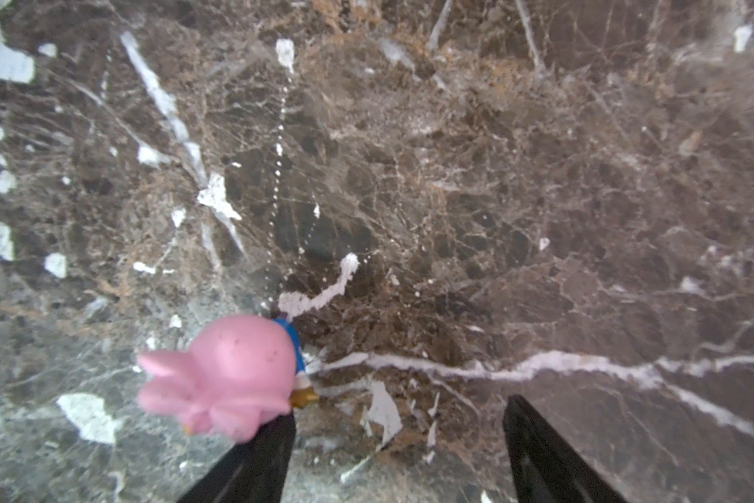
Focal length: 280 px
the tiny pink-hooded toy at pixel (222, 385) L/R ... left
